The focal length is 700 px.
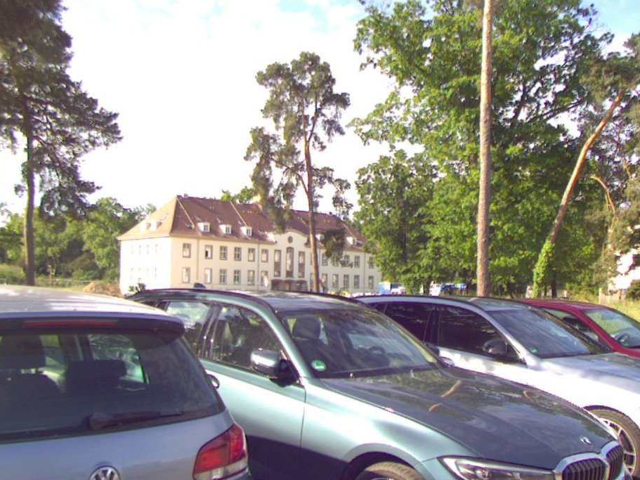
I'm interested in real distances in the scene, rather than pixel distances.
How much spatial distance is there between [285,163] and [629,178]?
2670 centimetres

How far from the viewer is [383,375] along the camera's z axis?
13.9ft

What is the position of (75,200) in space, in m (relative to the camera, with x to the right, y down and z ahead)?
(-16.57, -2.52, 47.09)

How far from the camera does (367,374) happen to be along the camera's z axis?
14.7 feet

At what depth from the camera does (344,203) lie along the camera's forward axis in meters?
62.3

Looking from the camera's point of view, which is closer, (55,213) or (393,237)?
(55,213)

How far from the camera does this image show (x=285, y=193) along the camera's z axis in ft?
204

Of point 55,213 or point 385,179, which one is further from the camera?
point 385,179

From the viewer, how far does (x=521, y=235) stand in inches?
2175

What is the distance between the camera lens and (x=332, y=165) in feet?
204

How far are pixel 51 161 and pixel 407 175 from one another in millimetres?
42218

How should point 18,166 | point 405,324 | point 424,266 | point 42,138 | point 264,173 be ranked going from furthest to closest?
point 424,266 > point 264,173 > point 42,138 > point 18,166 > point 405,324

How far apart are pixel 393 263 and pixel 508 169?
2769 cm

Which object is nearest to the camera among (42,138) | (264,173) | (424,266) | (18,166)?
(18,166)

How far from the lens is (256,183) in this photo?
60.2m

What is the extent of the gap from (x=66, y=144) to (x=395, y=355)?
4838cm

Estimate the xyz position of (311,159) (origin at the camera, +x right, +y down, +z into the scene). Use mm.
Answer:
(-768, -6703, 61293)

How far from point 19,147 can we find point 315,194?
89.5 ft

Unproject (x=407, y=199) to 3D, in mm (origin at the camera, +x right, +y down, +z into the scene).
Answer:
(9690, -4254, 78603)

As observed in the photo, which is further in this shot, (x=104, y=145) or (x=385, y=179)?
(x=385, y=179)

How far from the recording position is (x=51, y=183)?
48.9m

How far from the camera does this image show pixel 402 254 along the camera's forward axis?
79601mm

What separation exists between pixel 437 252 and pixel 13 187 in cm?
4846
